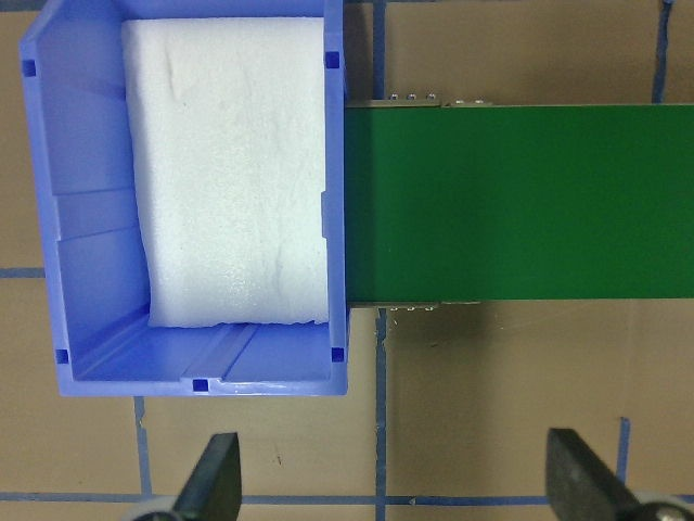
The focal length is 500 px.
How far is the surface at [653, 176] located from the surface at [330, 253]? Approximately 257 mm.
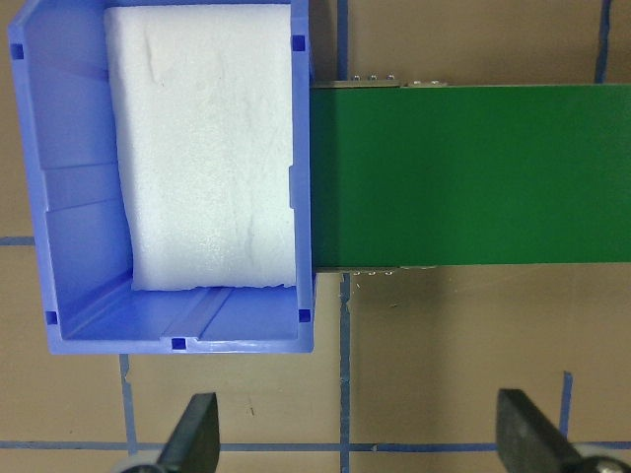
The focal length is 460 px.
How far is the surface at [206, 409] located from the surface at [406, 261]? Approximately 287 mm.
